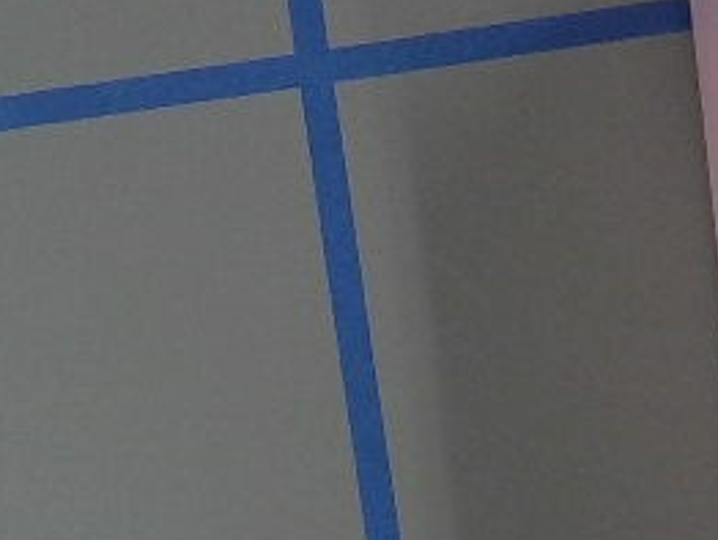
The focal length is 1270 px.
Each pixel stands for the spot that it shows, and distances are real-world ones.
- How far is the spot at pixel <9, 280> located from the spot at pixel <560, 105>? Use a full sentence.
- The distance separating the spot at pixel <9, 280> and the spot at pixel <560, 105> is roughly 17.5 cm.
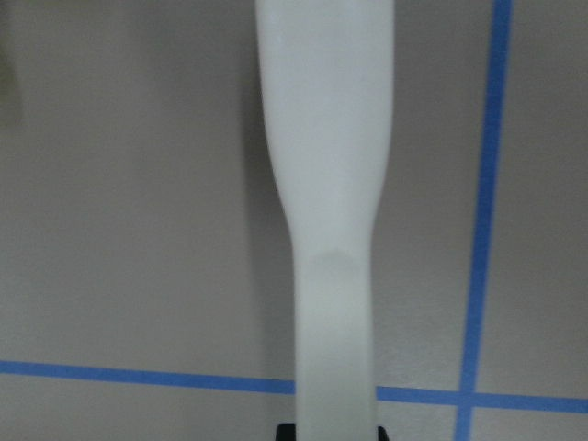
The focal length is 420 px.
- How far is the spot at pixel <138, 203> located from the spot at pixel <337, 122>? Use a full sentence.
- The distance separating the spot at pixel <138, 203> and the spot at pixel <337, 122> is roughly 18.9 cm.
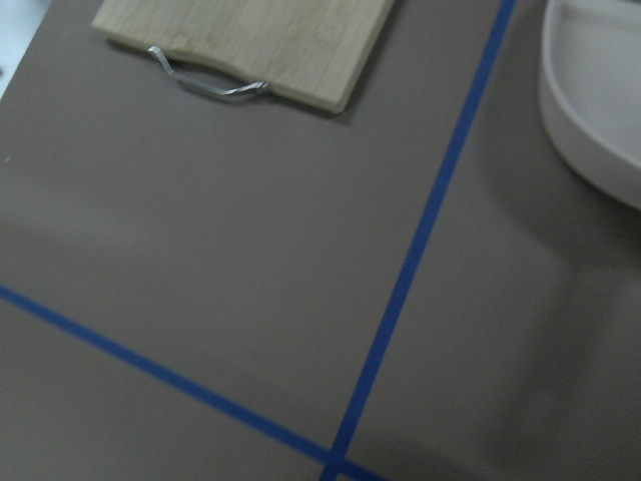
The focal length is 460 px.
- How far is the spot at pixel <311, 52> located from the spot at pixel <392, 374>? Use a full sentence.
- The distance separating the spot at pixel <311, 52> and the spot at pixel <392, 374> is roughly 24.8 cm.
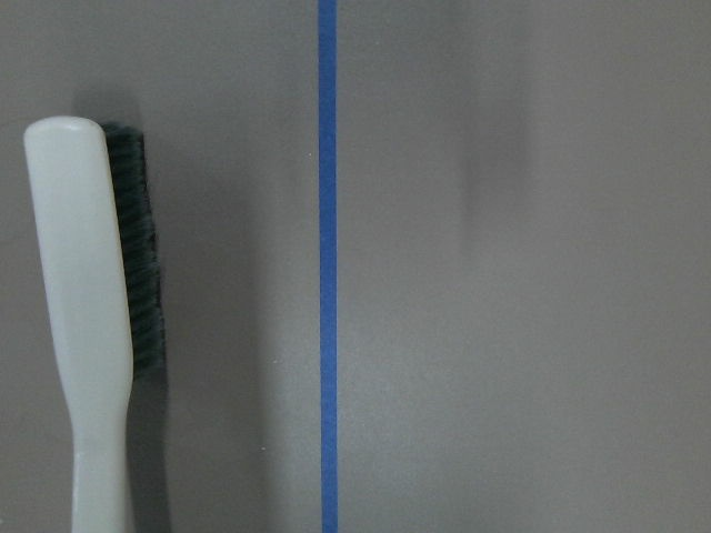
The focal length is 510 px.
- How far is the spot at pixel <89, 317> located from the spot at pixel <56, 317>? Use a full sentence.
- The distance separating the spot at pixel <89, 317> and the spot at pixel <56, 317> is roughly 1.8 cm.
